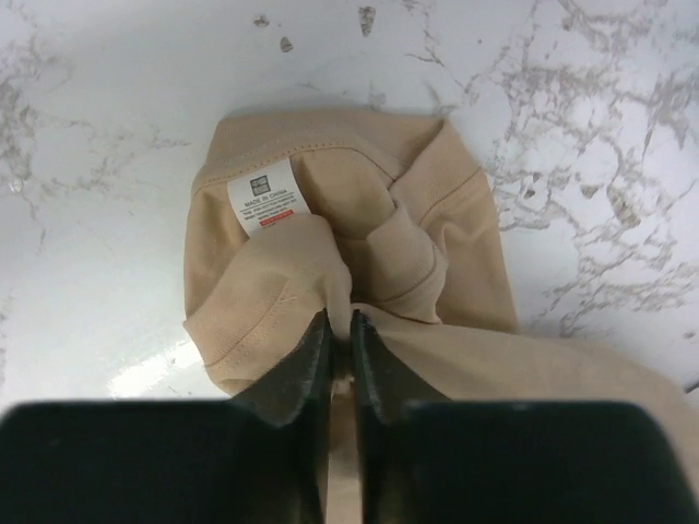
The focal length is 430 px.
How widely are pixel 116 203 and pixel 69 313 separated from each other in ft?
0.166

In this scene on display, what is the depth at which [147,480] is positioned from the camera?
0.101 feet

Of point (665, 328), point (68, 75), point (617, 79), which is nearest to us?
point (68, 75)

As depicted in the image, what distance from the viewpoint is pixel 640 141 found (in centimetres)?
19.9

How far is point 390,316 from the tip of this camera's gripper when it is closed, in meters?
0.024

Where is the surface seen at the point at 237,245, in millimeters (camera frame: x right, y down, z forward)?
(-42, -7, 164)

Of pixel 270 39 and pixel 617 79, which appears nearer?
pixel 270 39

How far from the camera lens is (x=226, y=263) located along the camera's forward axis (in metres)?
0.167

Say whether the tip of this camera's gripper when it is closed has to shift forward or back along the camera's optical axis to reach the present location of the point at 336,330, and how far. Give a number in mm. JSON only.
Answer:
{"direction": "back", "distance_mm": 18}

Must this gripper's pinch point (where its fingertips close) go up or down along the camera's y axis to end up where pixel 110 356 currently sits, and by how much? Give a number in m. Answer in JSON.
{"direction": "down", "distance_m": 0.019}

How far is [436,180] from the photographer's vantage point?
179 millimetres

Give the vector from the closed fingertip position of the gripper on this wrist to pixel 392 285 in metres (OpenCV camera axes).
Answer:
(0.019, -0.012, 0.012)

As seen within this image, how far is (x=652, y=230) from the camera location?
210mm

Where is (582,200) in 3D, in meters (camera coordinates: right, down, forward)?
(0.111, -0.030, 0.200)

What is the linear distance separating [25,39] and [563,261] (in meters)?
0.239

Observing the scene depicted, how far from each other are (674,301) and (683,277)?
0.52 inches

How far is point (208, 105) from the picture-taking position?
0.543 feet

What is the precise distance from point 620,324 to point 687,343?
0.149ft

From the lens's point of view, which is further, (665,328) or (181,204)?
(665,328)

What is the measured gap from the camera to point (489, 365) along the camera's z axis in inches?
6.68

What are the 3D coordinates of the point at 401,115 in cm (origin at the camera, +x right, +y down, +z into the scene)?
(2.2, -6.1, 17.5)

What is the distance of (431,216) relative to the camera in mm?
181

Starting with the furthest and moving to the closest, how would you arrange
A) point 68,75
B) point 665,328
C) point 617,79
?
point 665,328
point 617,79
point 68,75

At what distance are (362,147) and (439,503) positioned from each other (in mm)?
139

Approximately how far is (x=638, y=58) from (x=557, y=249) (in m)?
0.091

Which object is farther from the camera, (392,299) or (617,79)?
(617,79)

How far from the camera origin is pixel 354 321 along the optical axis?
0.134 m
